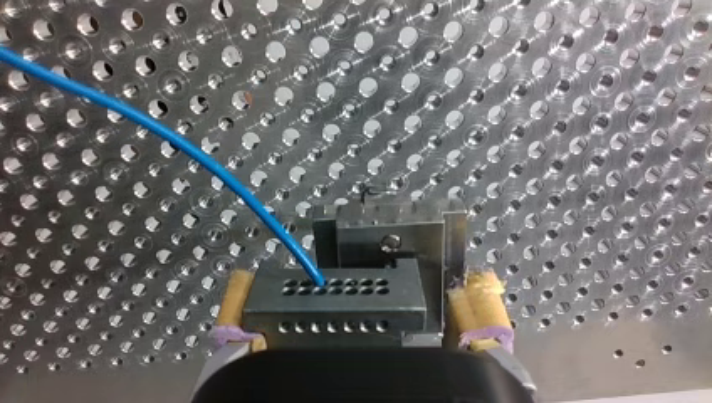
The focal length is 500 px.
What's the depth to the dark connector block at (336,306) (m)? 0.110 m.
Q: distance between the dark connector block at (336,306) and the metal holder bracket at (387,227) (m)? 0.024 m.
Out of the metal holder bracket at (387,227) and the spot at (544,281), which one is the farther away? The spot at (544,281).
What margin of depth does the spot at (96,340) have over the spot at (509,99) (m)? 0.064 m.
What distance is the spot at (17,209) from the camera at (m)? 0.262 m.
